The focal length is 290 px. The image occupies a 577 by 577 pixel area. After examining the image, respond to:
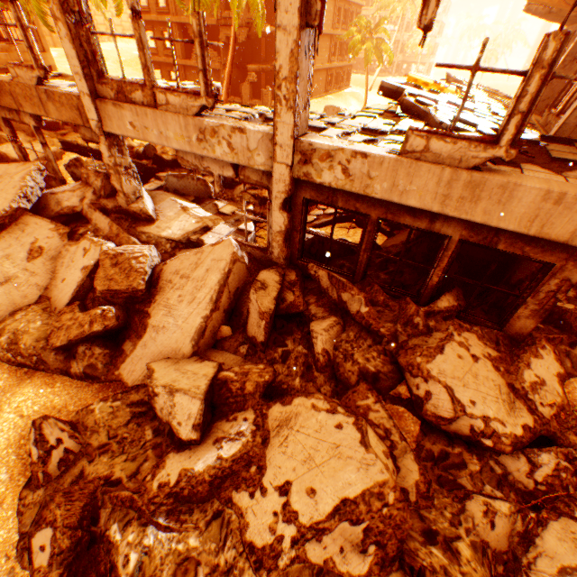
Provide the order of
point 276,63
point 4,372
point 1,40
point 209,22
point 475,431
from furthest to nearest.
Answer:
point 209,22, point 1,40, point 4,372, point 276,63, point 475,431

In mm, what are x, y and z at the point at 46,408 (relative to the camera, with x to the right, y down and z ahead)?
(-4494, 2234, 5355)

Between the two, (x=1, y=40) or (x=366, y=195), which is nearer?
(x=366, y=195)

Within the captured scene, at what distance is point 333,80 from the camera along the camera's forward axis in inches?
1533

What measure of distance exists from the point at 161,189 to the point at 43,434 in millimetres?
8469

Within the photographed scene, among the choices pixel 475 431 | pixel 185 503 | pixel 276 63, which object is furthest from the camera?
pixel 276 63

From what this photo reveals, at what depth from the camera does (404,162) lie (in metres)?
4.41

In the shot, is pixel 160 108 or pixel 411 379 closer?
pixel 411 379

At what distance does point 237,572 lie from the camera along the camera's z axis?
2898mm

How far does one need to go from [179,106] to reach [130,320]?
444 centimetres

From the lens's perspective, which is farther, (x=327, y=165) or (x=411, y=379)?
(x=327, y=165)

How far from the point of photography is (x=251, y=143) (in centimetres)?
539

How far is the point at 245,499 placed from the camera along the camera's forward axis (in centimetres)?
337

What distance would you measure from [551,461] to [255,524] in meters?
3.98

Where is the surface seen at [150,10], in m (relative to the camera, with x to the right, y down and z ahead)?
(-13.12, -26.36, 27.34)

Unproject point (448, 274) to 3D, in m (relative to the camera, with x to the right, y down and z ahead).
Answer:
(2.95, -0.26, 5.32)

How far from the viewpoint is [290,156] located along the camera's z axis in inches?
201

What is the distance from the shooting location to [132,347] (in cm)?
588

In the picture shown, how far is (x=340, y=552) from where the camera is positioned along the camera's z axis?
2.84m

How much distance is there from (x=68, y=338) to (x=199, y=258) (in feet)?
9.28

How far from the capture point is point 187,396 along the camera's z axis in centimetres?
430

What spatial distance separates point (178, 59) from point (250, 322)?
34.2m

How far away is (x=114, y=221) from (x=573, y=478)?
1069 cm
